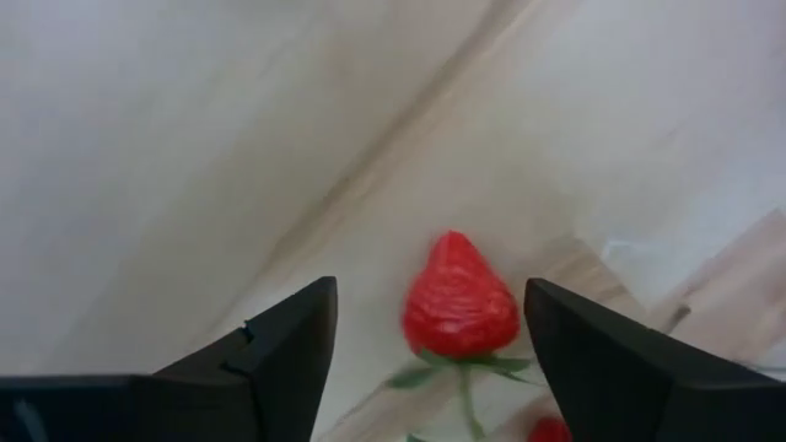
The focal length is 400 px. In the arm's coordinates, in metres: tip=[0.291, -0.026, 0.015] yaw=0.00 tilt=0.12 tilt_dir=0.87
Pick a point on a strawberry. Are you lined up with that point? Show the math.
Strawberry: pixel (461, 301)
Going straight down, the gripper lands at: (433, 294)
Error right in the image ≈ 0.005 m
Error up in the image ≈ 0.003 m
Image right, in the arm's axes = (cos(yaw), sin(yaw)) = (cos(0.00), sin(0.00)) = (1.000, 0.000)
Image up, in the arm's axes = (-sin(yaw), cos(yaw)) = (0.000, 1.000)
Move = error right × image right + error up × image up = 0.005 × (1.000, 0.000) + 0.003 × (0.000, 1.000) = (0.005, 0.003) m
New position = tip + move = (0.291, -0.026) + (0.005, 0.003) = (0.296, -0.023) m
Distance to move = √(0.005² + 0.003²) = 0.006 m
Lined up (within 0.02 m)? 0.006 < 0.02, so yes
